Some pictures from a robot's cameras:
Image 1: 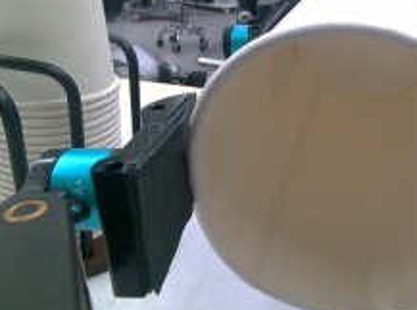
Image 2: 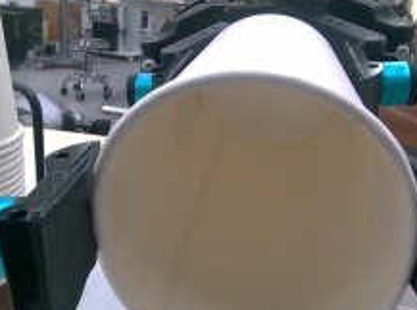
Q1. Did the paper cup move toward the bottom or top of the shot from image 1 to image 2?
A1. bottom

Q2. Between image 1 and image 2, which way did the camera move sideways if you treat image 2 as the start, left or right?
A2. left

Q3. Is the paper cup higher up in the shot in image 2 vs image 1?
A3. no

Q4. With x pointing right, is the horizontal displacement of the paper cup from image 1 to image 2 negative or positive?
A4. negative

